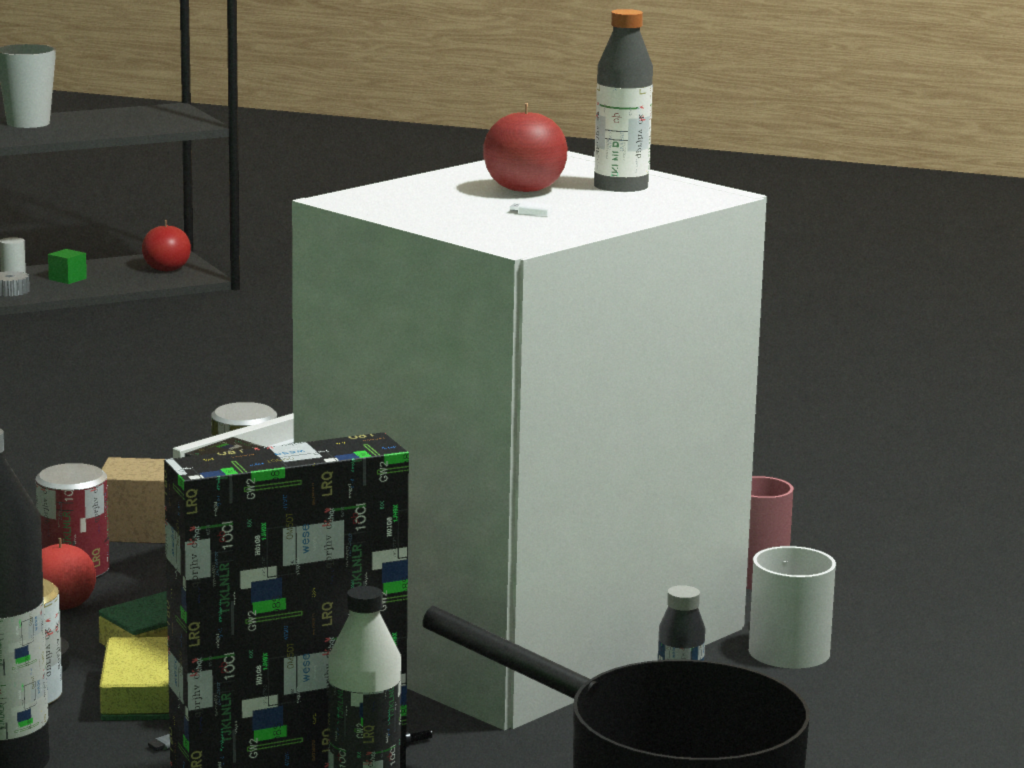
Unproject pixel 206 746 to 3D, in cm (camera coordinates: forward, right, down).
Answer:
(223.8, -26.4, 31.3)

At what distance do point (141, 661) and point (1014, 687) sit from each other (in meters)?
0.84

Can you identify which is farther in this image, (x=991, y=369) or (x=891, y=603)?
(x=991, y=369)

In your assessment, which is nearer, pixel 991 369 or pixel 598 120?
pixel 598 120

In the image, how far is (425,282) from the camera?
235.9 cm

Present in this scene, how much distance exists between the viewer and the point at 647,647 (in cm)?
253.9

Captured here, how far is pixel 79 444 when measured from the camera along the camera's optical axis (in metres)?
3.15

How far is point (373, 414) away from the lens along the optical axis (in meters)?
2.45

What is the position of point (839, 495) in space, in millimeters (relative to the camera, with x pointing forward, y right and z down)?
(3035, 383, 131)

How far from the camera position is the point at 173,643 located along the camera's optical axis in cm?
224.0

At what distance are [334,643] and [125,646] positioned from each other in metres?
0.31

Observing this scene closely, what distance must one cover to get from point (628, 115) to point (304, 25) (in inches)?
100.66

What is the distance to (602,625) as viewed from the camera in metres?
2.48

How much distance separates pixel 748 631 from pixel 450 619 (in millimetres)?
455

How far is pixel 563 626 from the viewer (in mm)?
2435

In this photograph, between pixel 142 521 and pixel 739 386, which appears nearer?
pixel 739 386

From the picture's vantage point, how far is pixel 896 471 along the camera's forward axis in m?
3.12
